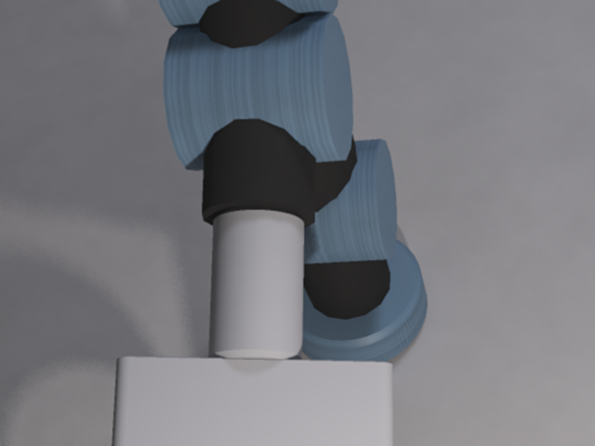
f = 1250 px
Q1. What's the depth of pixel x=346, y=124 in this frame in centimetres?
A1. 67.8 cm

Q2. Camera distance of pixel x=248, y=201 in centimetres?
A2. 62.5 cm

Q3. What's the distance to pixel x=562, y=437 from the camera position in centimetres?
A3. 80.7 cm

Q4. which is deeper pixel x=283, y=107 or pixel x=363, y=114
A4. Pixel x=363, y=114

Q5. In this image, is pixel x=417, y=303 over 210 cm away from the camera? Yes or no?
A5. No

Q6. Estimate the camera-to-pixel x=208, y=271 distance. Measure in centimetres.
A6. 95.9 cm

